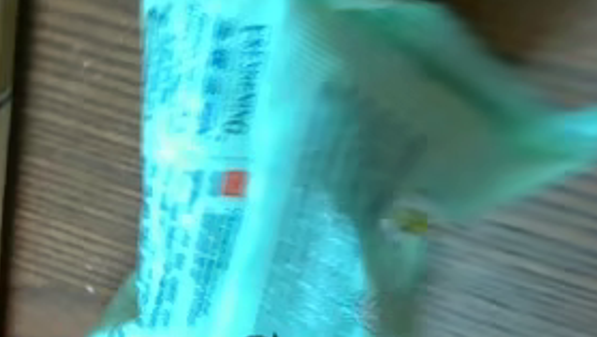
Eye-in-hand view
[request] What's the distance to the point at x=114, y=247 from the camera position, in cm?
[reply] 17.7 cm
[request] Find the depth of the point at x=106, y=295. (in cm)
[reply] 18.5 cm
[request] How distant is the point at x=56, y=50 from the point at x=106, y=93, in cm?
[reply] 1.5 cm
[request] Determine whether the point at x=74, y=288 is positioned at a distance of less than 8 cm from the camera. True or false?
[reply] false
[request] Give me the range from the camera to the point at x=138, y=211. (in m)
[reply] 0.169 m
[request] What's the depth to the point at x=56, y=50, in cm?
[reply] 15.5 cm
